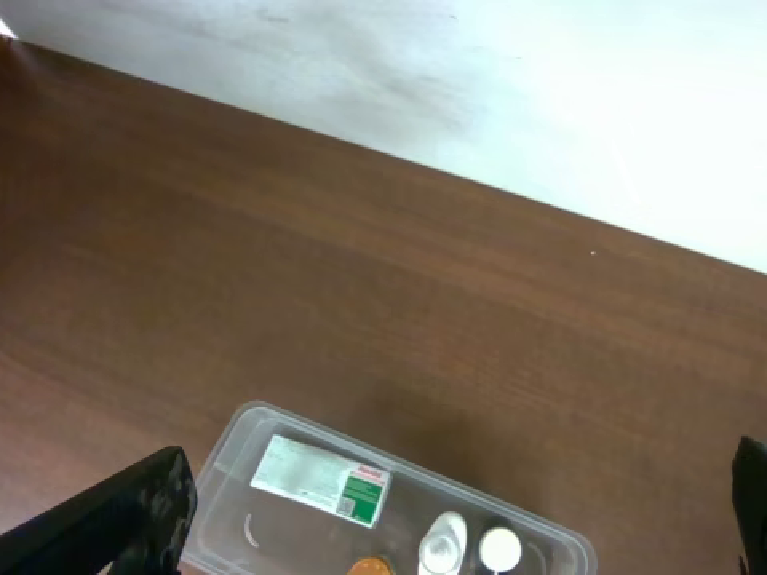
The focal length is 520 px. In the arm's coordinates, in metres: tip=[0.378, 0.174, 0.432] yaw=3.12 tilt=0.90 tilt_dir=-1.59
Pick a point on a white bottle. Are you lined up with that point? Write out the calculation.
White bottle: at (441, 548)
Where the gripper would land, going straight down: (444, 531)
Gap right in the image ≈ -0.002 m
Gap up in the image ≈ -0.012 m
Image right, in the arm's axes = (cos(yaw), sin(yaw)) = (cos(3.12), sin(3.12)) = (-1.000, 0.022)
Image up, in the arm's axes = (-sin(yaw), cos(yaw)) = (-0.022, -1.000)
Move = gap right × image right + gap up × image up = -0.002 × (-1.000, 0.022) + (-0.012) × (-0.022, -1.000) = (0.002, 0.012) m
Goal = tip + move = (0.378, 0.174) + (0.002, 0.012) = (0.380, 0.186) m
Distance to move = √(0.002² + 0.012²) = 0.012 m
Lined up (within 0.02 m)? 0.012 < 0.02, so yes
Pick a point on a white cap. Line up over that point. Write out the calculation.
White cap: at (499, 543)
Where the gripper would land, going straight down: (444, 531)
Gap right in the image ≈ 0.041 m
Gap up in the image ≈ -0.008 m
Image right, in the arm's axes = (cos(yaw), sin(yaw)) = (cos(3.12), sin(3.12)) = (-1.000, 0.022)
Image up, in the arm's axes = (-sin(yaw), cos(yaw)) = (-0.022, -1.000)
Move = gap right × image right + gap up × image up = 0.041 × (-1.000, 0.022) + (-0.008) × (-0.022, -1.000) = (-0.041, 0.009) m
Goal = tip + move = (0.378, 0.174) + (-0.041, 0.009) = (0.337, 0.183) m
Distance to move = √((-0.041)² + 0.009²) = 0.042 m
Lined up already (within 0.02 m)? 0.042 ≥ 0.02, so no
